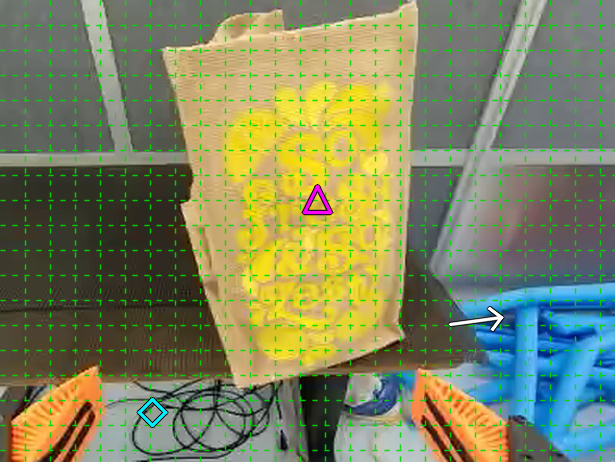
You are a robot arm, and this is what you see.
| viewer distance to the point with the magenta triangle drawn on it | 36 centimeters |
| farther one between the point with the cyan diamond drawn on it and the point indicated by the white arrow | the point indicated by the white arrow |
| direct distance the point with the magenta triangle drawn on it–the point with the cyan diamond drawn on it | 97 centimeters |
